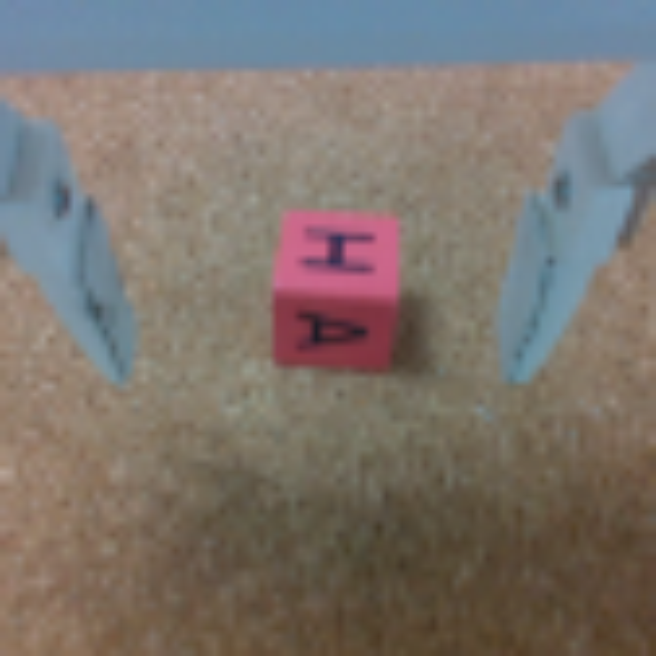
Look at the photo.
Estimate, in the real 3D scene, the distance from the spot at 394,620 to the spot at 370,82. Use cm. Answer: 22.7 cm
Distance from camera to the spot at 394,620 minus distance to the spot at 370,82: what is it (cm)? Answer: -14.5 cm
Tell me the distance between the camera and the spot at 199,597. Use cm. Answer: 20.3 cm
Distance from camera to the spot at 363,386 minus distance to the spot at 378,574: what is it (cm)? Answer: 3.8 cm
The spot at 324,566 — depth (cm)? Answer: 21.0 cm
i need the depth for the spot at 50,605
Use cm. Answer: 20.0 cm
